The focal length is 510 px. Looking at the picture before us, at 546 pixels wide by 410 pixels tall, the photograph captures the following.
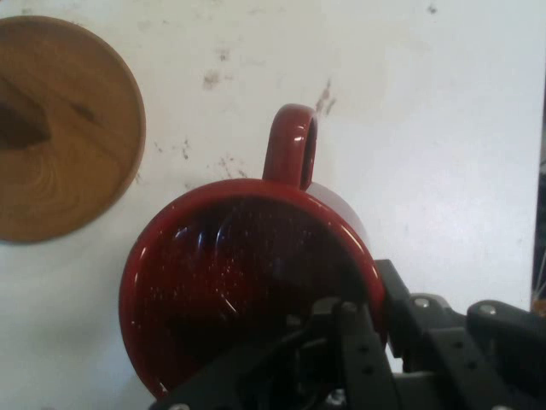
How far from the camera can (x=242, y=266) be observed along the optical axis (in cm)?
22.4

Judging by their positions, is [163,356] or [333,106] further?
[333,106]

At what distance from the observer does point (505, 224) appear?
14.02 inches

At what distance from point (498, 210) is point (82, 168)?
27.9cm

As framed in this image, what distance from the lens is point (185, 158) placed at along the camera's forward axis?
1.152 ft

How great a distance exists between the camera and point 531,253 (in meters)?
0.355

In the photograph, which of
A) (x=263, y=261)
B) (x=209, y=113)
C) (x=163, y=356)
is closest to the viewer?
(x=163, y=356)

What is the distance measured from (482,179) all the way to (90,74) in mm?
273

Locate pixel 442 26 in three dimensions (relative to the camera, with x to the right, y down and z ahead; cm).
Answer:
(12.0, -12.7, 37.2)

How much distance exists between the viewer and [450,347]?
0.363 ft

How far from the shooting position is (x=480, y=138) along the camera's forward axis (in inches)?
14.28

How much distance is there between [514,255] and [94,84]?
30.2cm

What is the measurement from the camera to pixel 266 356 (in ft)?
0.403

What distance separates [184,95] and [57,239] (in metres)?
0.128

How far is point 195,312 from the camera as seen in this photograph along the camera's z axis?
0.688 ft

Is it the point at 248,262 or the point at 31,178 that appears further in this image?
the point at 31,178

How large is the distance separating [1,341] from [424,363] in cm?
30.0

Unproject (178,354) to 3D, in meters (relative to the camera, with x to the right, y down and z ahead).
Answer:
(-0.035, 0.056, 0.193)

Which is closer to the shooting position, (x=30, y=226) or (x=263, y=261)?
(x=263, y=261)

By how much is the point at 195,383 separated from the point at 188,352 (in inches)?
3.48

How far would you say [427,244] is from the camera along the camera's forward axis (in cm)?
35.2

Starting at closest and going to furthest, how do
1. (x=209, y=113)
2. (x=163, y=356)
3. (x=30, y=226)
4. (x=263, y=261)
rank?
1. (x=163, y=356)
2. (x=263, y=261)
3. (x=30, y=226)
4. (x=209, y=113)

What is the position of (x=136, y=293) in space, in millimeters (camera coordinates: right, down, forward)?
(-47, 30, 176)
